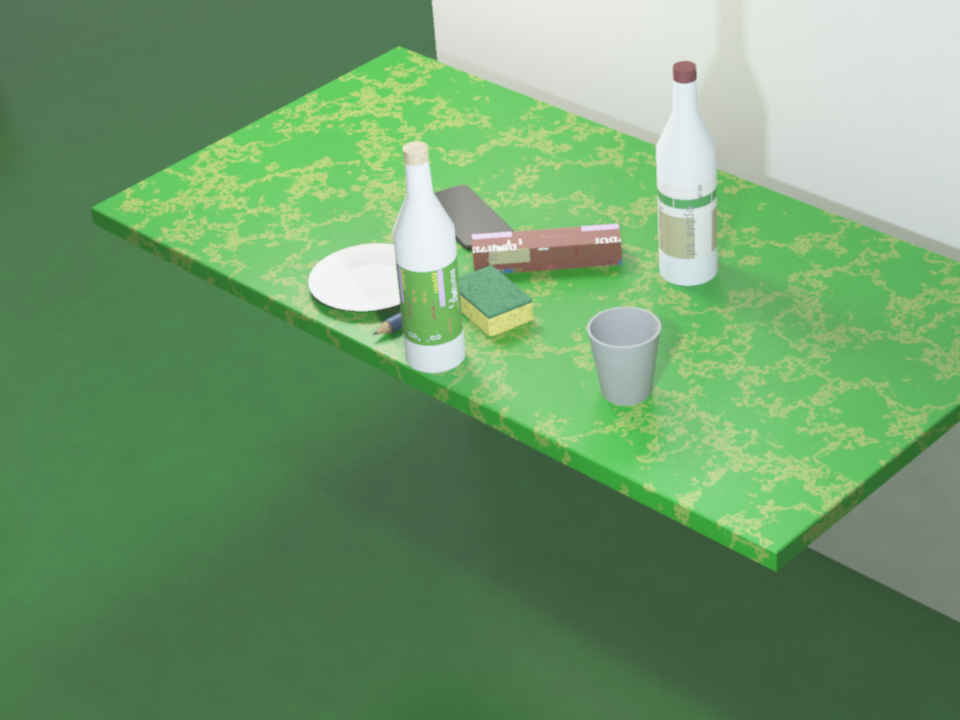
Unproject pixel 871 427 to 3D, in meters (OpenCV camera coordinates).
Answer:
(0.464, 0.080, 2.698)

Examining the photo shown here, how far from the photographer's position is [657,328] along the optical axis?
2.744m

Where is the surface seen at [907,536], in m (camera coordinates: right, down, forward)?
(0.645, 0.266, 3.433)

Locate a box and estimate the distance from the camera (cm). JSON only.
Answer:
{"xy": [548, 249], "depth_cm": 301.2}

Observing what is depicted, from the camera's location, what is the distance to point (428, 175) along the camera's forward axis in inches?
107.40

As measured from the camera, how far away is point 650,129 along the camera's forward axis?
11.216 feet

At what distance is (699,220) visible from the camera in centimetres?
292.4

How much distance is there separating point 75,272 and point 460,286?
1676 millimetres

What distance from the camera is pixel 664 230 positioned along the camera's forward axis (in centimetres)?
294.9

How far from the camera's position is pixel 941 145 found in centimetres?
303.2

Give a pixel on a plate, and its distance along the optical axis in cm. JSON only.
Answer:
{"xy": [357, 278], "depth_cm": 304.0}

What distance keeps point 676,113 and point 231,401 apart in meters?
1.421

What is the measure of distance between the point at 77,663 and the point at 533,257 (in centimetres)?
103.4

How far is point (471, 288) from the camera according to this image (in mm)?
2946

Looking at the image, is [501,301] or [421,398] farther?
[421,398]

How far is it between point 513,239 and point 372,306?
217 mm

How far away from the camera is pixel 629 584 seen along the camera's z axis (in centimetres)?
356.3

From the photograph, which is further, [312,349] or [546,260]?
[312,349]

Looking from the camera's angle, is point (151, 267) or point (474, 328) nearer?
point (474, 328)
